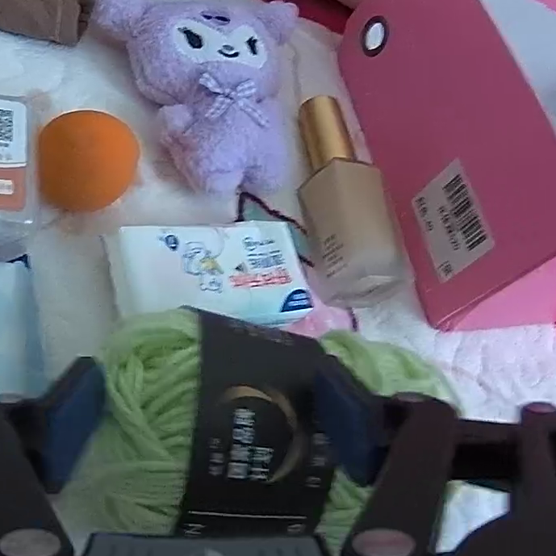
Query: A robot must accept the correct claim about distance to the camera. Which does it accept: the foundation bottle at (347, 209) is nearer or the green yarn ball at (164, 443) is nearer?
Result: the green yarn ball is nearer
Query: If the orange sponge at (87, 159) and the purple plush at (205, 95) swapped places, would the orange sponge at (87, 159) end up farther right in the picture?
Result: yes
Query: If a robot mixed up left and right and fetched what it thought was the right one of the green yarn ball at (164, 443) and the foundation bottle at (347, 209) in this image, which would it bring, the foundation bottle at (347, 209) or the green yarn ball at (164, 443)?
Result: the green yarn ball
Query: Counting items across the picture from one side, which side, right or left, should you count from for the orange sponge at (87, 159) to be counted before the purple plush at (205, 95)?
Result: left
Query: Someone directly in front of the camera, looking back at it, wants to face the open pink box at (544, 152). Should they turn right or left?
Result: left
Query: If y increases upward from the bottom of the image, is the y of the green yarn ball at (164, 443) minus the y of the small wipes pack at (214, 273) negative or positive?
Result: negative
